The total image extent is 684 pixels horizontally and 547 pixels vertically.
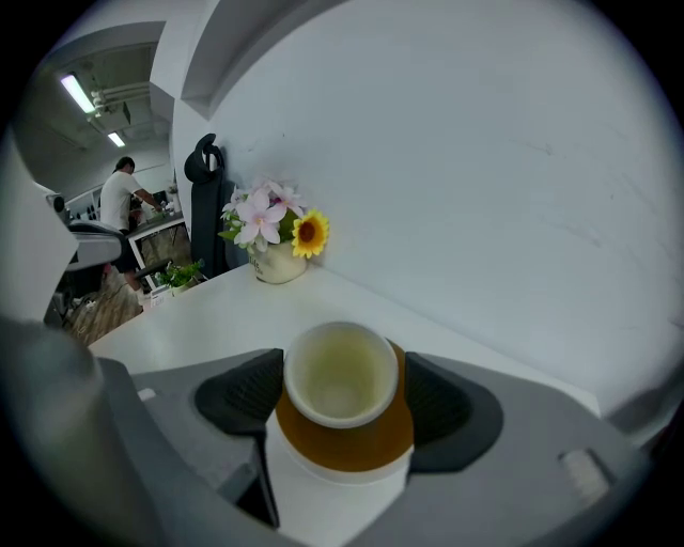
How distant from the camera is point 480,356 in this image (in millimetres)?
174

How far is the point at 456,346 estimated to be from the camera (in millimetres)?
193

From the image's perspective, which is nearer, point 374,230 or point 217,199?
point 374,230

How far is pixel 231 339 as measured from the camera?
7.56 inches

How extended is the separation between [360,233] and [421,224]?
101mm

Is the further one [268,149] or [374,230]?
[268,149]

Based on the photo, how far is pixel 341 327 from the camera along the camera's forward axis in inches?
4.04

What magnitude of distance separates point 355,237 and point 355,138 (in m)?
0.159

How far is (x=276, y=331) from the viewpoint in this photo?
0.212 metres

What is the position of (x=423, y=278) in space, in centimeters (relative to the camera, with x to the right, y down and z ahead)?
(12.0, 0.8, 22.8)

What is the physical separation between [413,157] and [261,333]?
12.26 inches

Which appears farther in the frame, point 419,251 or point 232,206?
point 232,206

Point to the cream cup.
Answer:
[340,375]

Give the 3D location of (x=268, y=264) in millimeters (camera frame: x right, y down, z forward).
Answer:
(-135, -16, 275)

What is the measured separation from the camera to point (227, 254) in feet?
2.281

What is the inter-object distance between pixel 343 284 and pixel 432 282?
15.8 centimetres

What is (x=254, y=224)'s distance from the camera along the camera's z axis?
196mm

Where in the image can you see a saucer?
(343, 443)

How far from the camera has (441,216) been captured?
179 mm
